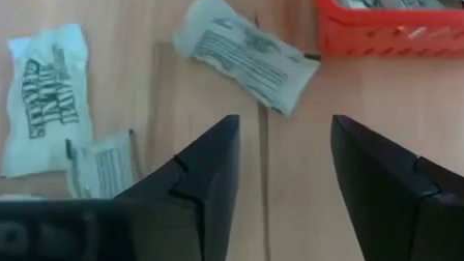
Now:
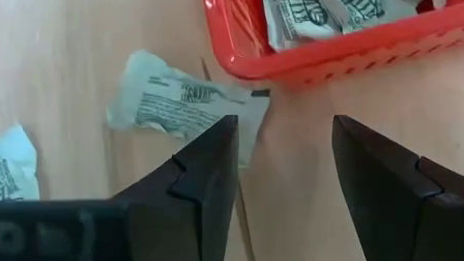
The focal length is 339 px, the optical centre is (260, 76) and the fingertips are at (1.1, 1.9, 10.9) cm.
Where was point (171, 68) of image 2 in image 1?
[236, 14]
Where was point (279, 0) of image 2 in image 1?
out of view
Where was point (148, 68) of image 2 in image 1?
[215, 9]
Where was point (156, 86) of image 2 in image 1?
[220, 27]
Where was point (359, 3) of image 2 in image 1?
out of view
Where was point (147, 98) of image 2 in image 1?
[210, 35]
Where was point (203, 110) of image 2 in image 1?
[259, 58]
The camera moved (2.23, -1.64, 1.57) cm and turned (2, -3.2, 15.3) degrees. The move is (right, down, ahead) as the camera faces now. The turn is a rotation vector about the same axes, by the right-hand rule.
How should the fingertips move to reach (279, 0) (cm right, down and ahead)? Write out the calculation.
Match in image 1: out of view, so can't triangulate
Depth by eye ≈ 12.1 cm
Right of the camera = (x - centre x) × depth / focal length = (279 - 260) × 12.1 / 339 = 0.7 cm
Down from the camera = (y - centre y) × depth / focal length = (0 - 76) × 12.1 / 339 = -2.7 cm
From the fingertips = (right, down, depth) - fingertips = (0.7, -2.7, 12.1) - (1.1, 1.9, 10.9) = (-0.4, -4.6, 1.2) cm
Is that point where the fingertips would close? no
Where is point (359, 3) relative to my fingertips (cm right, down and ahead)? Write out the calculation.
Match in image 1: out of view, so can't triangulate
Depth by eye ≈ 11.6 cm
Right of the camera = (x - centre x) × depth / focal length = (359 - 260) × 11.6 / 339 = 3.4 cm
Down from the camera = (y - centre y) × depth / focal length = (3 - 76) × 11.6 / 339 = -2.5 cm
From the fingertips = (right, down, depth) - fingertips = (3.4, -2.5, 11.6) - (1.1, 1.9, 10.9) = (2.3, -4.4, 0.7) cm
Is that point where the fingertips would close? no
